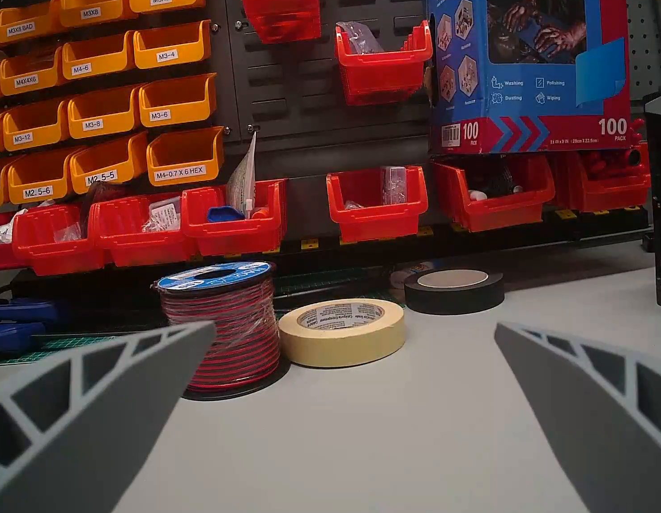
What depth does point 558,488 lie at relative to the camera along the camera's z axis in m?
0.191

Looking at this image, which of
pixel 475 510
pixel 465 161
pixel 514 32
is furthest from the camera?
pixel 465 161

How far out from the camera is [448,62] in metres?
0.470

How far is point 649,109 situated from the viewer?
323 millimetres

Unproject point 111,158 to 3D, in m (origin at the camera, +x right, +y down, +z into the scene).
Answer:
(-0.292, -0.126, 0.561)

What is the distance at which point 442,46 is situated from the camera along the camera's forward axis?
475mm

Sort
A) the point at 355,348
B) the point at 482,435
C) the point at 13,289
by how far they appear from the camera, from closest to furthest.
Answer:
the point at 482,435 < the point at 355,348 < the point at 13,289

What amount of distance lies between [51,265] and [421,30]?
19.42 inches

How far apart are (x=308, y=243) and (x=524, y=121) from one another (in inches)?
13.69

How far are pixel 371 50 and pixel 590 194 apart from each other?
0.300 meters

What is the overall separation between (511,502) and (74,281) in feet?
1.847

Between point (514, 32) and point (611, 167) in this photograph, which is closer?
point (514, 32)

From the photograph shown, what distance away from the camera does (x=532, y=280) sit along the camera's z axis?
1.712 feet

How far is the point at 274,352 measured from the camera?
35.8 cm

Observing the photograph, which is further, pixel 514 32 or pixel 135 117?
pixel 135 117

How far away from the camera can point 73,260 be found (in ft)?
1.548

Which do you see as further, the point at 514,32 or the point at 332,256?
the point at 332,256

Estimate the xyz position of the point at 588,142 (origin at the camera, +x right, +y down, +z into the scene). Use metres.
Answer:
(0.272, -0.116, 0.422)

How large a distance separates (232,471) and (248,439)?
3.1cm

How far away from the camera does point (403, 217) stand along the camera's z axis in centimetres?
45.5

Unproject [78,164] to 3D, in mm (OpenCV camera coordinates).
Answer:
(-339, -118, 559)

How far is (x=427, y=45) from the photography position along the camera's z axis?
44.4cm

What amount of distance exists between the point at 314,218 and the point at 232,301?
31.9 centimetres
